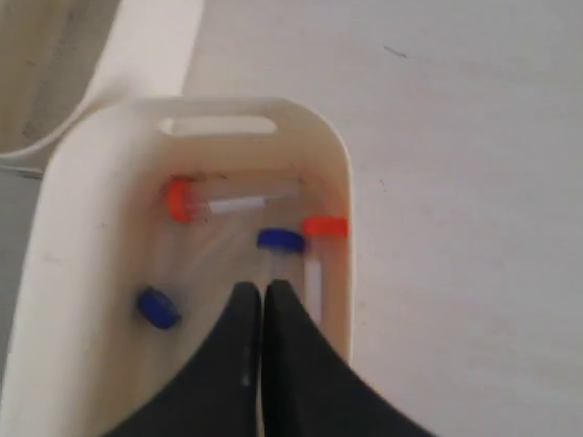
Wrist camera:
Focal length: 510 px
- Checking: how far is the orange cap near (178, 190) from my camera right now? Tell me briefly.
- Maybe 0.403 m.
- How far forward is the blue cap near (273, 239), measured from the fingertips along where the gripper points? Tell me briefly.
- Looks like 0.235 m.
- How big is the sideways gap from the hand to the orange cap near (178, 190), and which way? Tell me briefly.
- About 0.065 m left, I think.
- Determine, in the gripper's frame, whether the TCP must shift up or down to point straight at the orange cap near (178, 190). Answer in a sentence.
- It's down.
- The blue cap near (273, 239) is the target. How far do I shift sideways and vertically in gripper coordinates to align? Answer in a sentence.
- Go 0.008 m right and 0.098 m down.
